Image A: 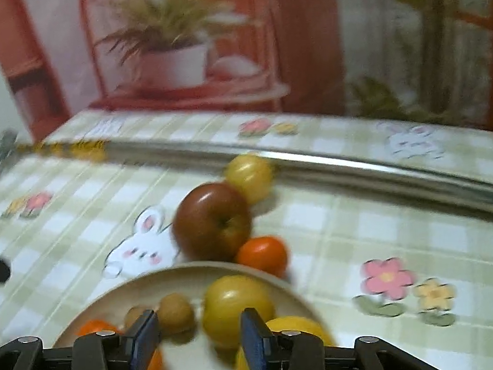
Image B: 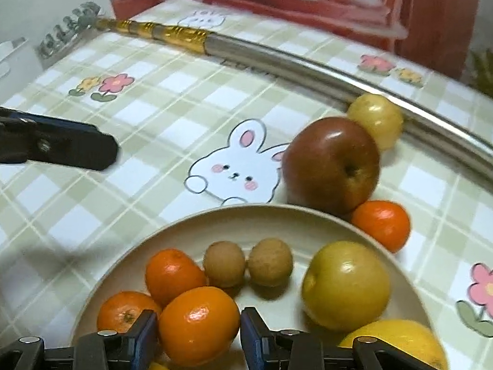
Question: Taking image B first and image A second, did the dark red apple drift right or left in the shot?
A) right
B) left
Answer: B)

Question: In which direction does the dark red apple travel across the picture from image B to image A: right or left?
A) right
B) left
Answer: B)

